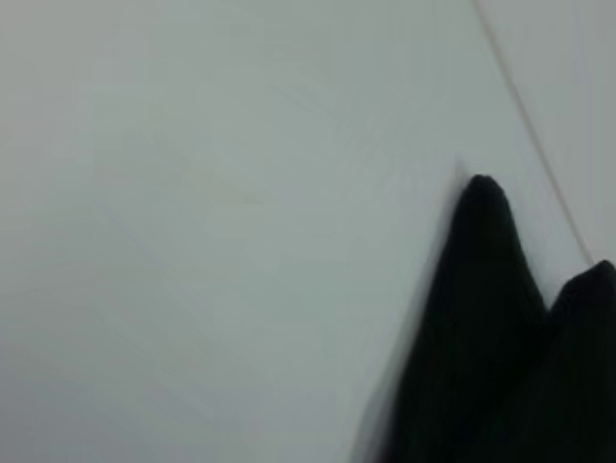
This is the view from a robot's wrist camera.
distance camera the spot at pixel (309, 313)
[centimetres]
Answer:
Estimated at 22.6 cm.
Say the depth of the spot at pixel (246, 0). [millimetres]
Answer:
Somewhere near 229 mm.
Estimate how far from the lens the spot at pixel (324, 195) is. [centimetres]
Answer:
The camera is 24.0 cm from the spot at pixel (324, 195).
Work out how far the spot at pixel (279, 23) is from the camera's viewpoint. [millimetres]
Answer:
I'd estimate 238 mm.
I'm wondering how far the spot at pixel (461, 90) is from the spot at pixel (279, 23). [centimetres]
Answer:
approx 8.4 cm
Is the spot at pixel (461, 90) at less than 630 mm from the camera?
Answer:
Yes.
